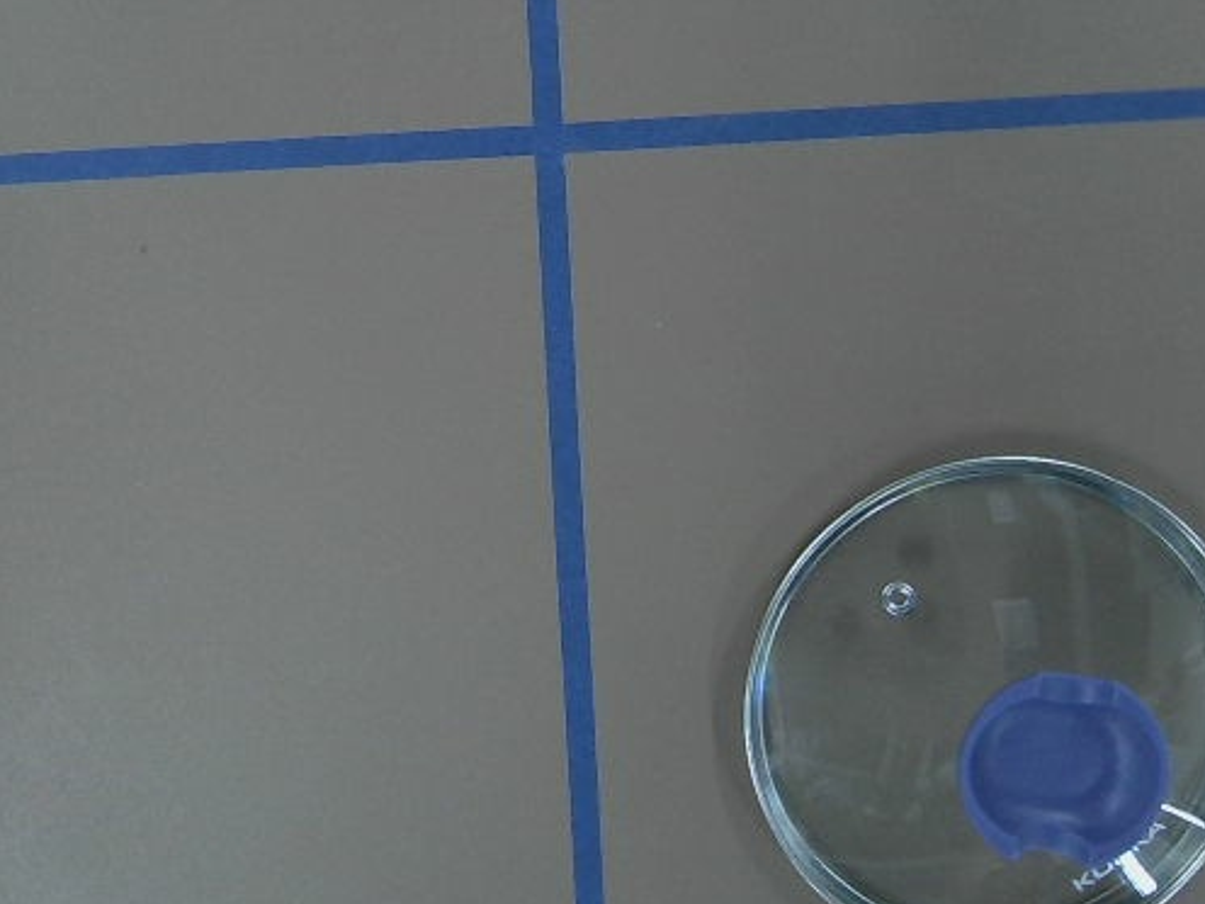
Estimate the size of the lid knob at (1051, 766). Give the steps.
Physical span ≈ 6.1 cm
Edge pixels: (960, 756), (1170, 781)
Apparent span = √((1170 - 960)² + (781 - 756)²) = 211 px
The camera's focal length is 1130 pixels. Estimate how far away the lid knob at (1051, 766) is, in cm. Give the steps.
Depth = focal length · physical span / apparent span = 1130 · 6.1 / 211 = 32.7 cm
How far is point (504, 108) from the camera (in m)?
0.380
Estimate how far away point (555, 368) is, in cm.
38.4
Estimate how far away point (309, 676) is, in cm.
39.1
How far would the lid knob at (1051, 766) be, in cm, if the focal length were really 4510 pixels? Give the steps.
Depth = focal length · physical span / apparent span = 4510 · 6.1 / 211 = 130.4 cm
